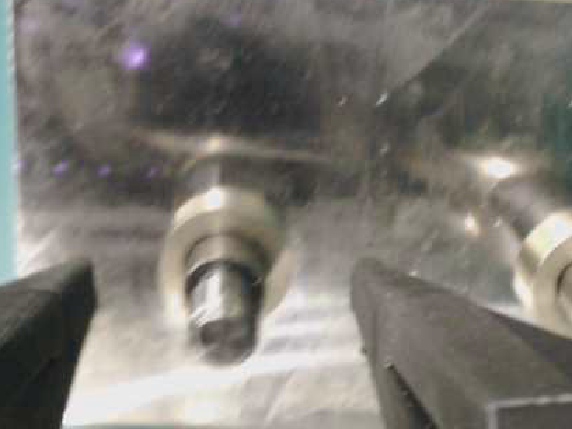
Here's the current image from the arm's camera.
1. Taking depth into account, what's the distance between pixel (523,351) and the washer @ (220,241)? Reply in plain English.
They're about 2.7 inches apart.
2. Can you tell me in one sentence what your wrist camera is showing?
Two dark gripper fingers reach toward a shiny metal plate that has two cylindrical metal posts sticking out of it, each with a pale gold ring around it.
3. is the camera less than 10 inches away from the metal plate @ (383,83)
Yes
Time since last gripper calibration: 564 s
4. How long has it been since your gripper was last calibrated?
564 seconds
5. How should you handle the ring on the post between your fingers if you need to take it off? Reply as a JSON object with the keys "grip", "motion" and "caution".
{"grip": "close the fingers gently on opposite sides of the ring's outer edge", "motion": "pull straight along the post, away from the plate", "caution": "avoid tilting the ring so it doesn't jam, and keep the fingertips from scraping the plate"}
